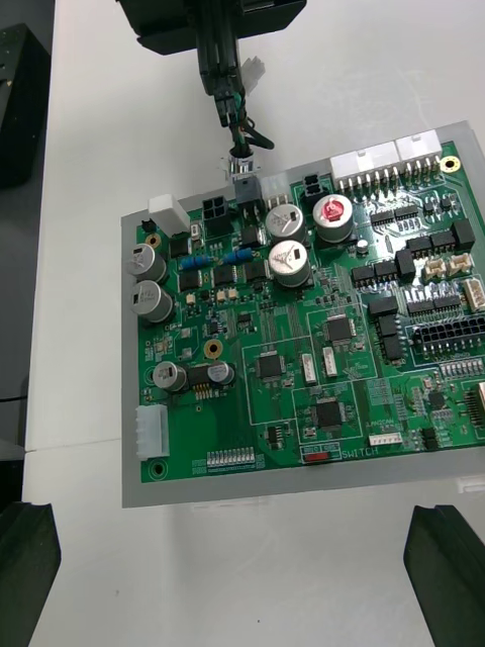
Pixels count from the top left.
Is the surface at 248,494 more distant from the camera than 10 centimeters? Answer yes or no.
yes

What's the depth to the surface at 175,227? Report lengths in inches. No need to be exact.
8 inches

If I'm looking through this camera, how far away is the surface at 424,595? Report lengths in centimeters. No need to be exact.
9 centimeters

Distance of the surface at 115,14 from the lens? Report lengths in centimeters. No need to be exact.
56 centimeters

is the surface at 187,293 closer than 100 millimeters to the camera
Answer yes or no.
no

